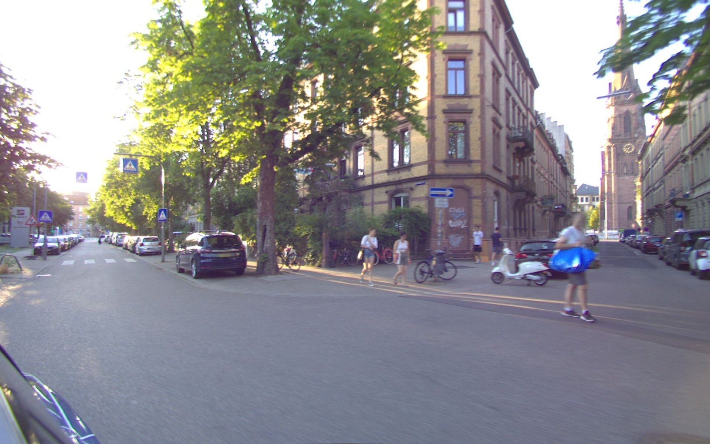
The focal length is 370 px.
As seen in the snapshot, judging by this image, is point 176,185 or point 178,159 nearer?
point 178,159

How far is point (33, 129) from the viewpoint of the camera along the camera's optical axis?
50.4ft

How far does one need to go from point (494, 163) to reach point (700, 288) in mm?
13302

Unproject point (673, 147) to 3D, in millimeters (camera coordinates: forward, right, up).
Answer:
(41297, 36222, 7984)

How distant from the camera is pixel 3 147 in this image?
14.4 m

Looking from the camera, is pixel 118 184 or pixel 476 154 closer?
pixel 476 154

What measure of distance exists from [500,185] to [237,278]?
17.1 m

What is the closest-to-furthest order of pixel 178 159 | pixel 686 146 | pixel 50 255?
1. pixel 178 159
2. pixel 50 255
3. pixel 686 146

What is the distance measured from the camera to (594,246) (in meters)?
6.44

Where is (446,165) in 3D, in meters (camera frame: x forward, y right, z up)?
(20.23, 5.33, 2.94)

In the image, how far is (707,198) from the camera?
1106 inches

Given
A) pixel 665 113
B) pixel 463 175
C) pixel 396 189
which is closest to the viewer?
pixel 665 113

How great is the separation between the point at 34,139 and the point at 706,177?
4215 cm

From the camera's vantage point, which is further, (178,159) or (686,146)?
(686,146)

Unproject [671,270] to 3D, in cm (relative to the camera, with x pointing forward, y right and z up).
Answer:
(1621, 1414, -213)

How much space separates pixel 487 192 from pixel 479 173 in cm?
119

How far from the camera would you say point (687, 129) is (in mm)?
33500

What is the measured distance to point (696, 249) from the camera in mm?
14477

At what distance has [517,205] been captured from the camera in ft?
93.2

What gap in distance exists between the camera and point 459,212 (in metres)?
20.3

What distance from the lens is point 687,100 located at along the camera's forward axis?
19.3ft

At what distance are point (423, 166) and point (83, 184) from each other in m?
23.2

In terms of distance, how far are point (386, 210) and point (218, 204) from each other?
1252 cm
